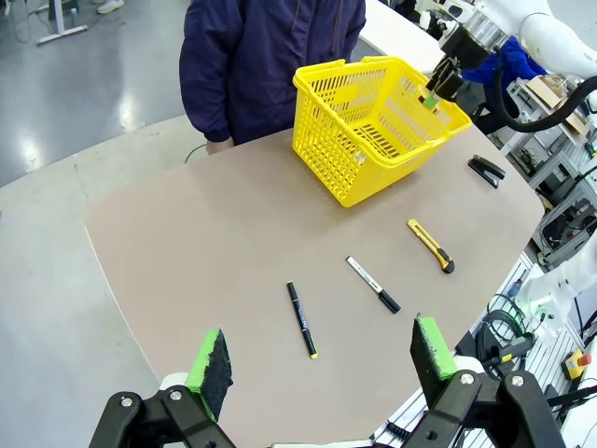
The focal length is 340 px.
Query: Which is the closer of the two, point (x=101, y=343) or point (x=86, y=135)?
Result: Point (x=101, y=343)
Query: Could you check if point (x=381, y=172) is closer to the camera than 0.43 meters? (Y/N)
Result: N
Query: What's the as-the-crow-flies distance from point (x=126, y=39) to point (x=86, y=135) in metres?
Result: 1.178 meters
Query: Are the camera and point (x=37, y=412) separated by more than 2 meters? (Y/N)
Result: N
